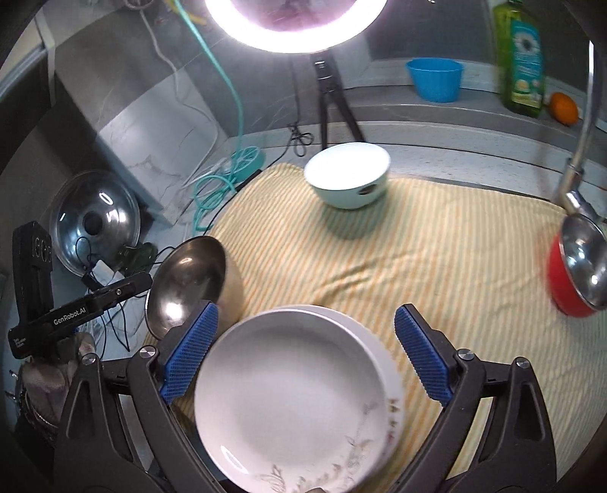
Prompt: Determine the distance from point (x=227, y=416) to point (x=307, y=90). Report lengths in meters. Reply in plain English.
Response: About 0.515 m.

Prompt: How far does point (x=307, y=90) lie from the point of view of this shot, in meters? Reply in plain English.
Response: Roughly 0.382 m from the viewpoint.

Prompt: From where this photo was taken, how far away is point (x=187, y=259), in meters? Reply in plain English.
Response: Roughly 0.280 m.

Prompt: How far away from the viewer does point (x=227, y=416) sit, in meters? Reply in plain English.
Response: Estimated at 0.170 m.

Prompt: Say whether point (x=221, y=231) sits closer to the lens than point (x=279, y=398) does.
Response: No

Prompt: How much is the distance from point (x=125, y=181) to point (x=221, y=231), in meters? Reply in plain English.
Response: approx 0.378 m

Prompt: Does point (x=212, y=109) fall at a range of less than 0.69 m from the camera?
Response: Yes

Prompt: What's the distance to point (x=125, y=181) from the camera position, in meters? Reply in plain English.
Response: Maybe 0.466 m.

